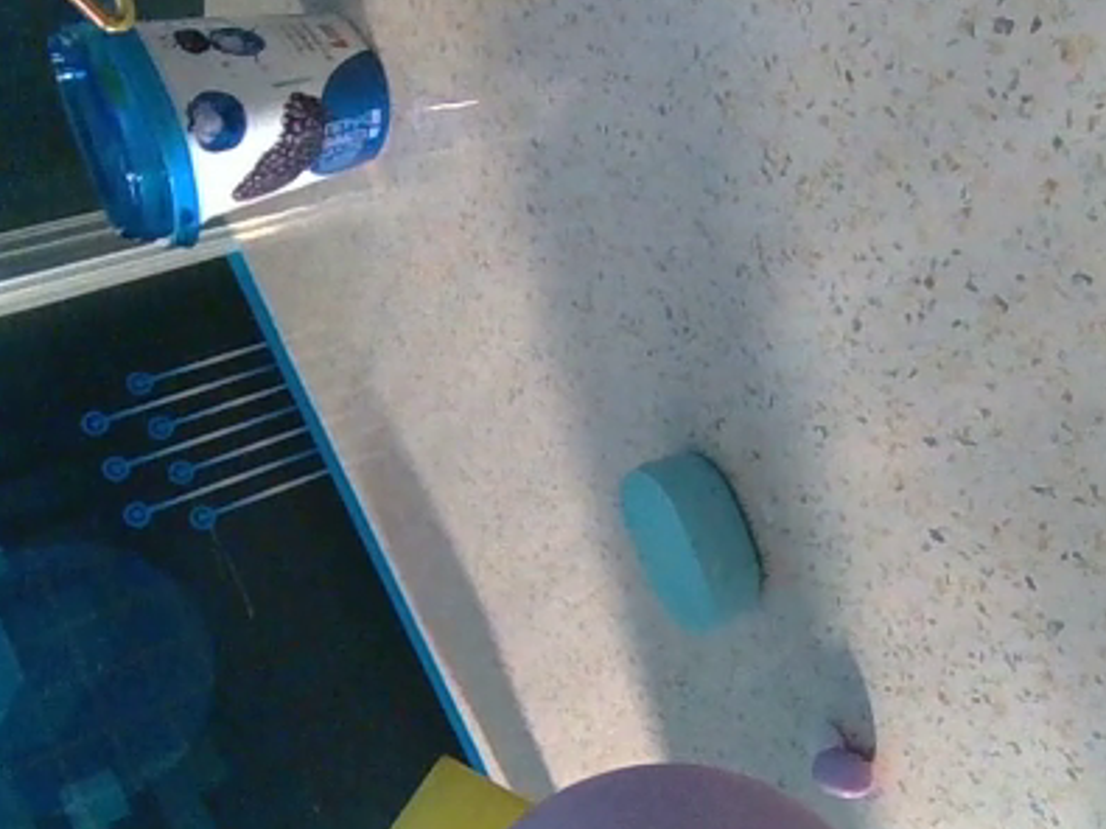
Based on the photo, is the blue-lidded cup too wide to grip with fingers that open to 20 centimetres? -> No
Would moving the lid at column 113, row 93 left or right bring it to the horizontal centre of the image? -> Right
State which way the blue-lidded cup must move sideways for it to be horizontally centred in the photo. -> Right
